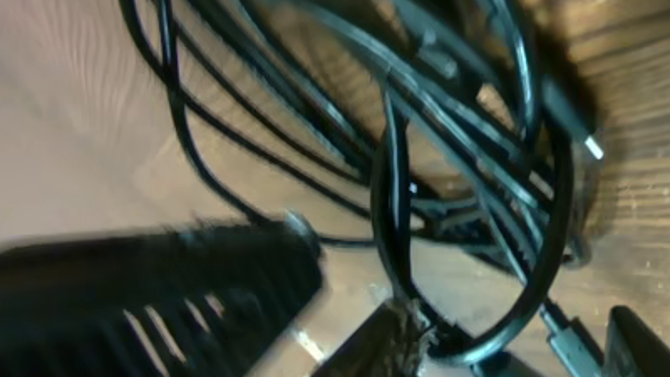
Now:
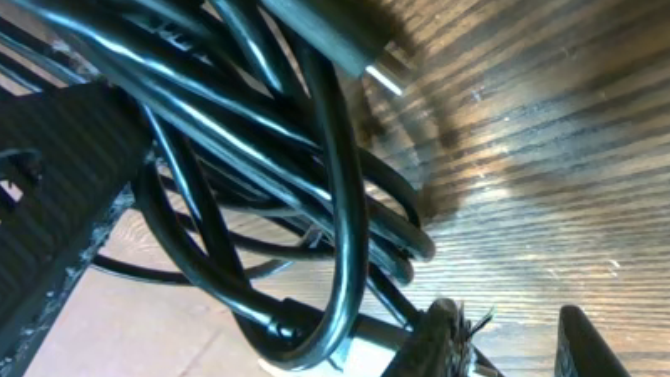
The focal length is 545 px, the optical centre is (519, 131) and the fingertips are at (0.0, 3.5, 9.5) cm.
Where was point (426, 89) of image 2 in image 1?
[615, 142]
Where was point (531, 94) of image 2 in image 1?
out of view
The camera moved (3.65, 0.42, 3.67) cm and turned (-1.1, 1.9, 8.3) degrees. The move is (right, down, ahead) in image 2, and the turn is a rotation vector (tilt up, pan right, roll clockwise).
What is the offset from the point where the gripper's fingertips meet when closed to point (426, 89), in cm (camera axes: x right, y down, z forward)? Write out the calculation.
Same point in image 1: (615, 142)
Lens distortion: small
Corrected for the turn = (615, 142) rotated by (1.1, -1.9, -8.3) degrees = (596, 119)
Parallax in x = 596 - 426 = 170 px
Pixels from centre = 596 - 519 = 77 px
Depth = (focal length · move right - pixels from centre · move ahead) / parallax = (545 · 3.65 - 77 · 3.67) / 170 = (1989.25 - 282.59) / 170 = 1706.66 / 170 = 10.0 cm
Right of the camera = (x - centre x) · depth / focal length = (426 - 519) · 10.0 / 545 = -1.7 cm
Down from the camera = (y - centre y) · depth / focal length = (89 - 131) · 10.0 / 545 = -0.8 cm
From the fingertips = (right, down, depth) - fingertips = (-1.7, -0.8, 10.0) - (0.0, 3.5, 9.5) = (-1.7, -4.3, 0.5) cm
Is that point where the fingertips would close? no
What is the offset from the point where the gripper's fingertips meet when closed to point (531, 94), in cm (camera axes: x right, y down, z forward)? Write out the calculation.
Same point in image 1: out of view, so can't triangulate
Estimated depth ≈ 8.8 cm
Right of the camera = (x - centre x) · depth / focal length = (531 - 519) · 8.8 / 545 = 0.2 cm
Down from the camera = (y - centre y) · depth / focal length = (94 - 131) · 8.8 / 545 = -0.6 cm
From the fingertips = (right, down, depth) - fingertips = (0.2, -0.6, 8.8) - (0.0, 3.5, 9.5) = (0.2, -4.1, -0.7) cm
Is that point where the fingertips would close? no
